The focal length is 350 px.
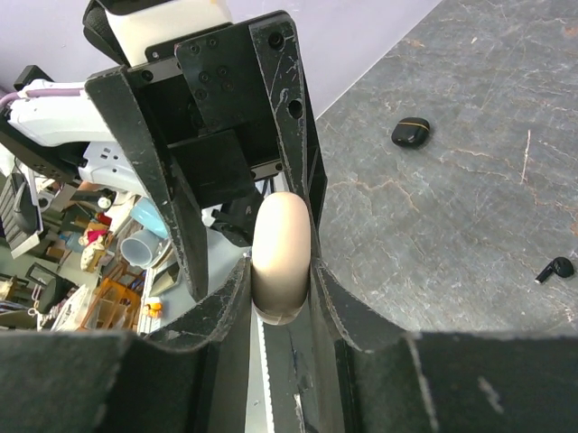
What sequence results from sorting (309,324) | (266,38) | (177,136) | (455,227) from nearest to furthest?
(266,38)
(177,136)
(455,227)
(309,324)

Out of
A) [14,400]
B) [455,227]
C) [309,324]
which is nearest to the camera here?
[14,400]

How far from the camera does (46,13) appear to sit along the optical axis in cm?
59.6

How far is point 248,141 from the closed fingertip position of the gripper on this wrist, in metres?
0.09

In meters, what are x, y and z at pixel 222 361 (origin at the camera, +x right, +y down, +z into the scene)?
(-0.012, 0.028, 0.068)

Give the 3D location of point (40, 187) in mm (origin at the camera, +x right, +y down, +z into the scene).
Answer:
(-579, -70, 819)

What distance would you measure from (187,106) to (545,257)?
1.117ft

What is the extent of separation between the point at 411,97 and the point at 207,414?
580mm

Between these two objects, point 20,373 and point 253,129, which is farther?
point 253,129

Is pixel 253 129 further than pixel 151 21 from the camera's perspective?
Yes

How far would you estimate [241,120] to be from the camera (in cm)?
19.6

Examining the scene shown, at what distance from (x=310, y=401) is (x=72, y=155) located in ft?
1.45

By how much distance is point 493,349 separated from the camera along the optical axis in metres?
0.03

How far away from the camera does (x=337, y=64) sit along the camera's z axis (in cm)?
72.5

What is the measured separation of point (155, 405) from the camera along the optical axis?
43mm

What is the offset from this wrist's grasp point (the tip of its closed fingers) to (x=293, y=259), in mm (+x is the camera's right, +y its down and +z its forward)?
(4, -5, -18)

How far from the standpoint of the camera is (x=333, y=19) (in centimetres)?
66.7

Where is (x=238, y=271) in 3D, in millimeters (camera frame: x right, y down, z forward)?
(-17, 19, 125)

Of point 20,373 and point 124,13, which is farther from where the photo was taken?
point 124,13

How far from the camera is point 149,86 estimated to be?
7.33 inches

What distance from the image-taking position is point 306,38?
26.92 inches

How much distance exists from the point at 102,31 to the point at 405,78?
1.602 feet

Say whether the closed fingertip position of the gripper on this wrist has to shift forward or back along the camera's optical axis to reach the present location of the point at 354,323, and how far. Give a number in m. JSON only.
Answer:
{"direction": "back", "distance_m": 0.068}

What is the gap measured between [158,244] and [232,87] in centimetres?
79.0

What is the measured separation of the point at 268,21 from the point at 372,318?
0.462ft

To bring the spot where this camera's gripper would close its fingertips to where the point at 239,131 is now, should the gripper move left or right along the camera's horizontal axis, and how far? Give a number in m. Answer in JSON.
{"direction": "left", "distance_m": 0.025}

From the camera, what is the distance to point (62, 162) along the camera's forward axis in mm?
457
